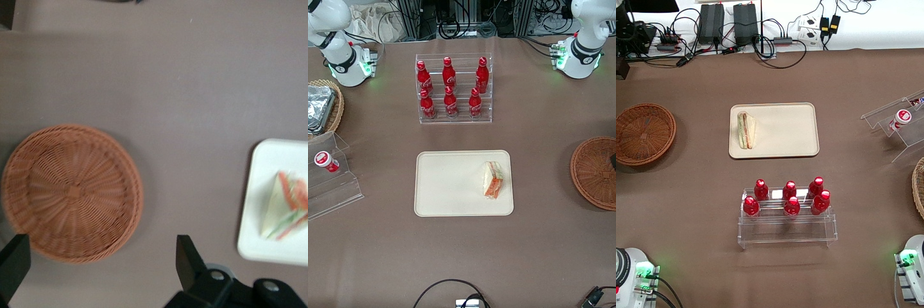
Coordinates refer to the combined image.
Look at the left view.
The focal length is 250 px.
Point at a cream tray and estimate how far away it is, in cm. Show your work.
Location: (277, 160)
Opposite edges: (281, 263), (291, 141)
Span in pixels = sqrt((291 - 281)**2 + (263 - 141)**2) = 122 px
Actual span ~ 27.2 cm
Distance from the camera = focal length * actual span / span in pixels = 250 * 27.2 / 122 = 55.7 cm
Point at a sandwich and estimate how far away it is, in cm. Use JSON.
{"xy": [288, 204], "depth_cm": 44.8}
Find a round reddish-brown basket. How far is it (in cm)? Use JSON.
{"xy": [73, 193], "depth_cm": 54.3}
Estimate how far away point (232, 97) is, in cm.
50.8
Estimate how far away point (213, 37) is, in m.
0.493
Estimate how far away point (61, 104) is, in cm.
53.2
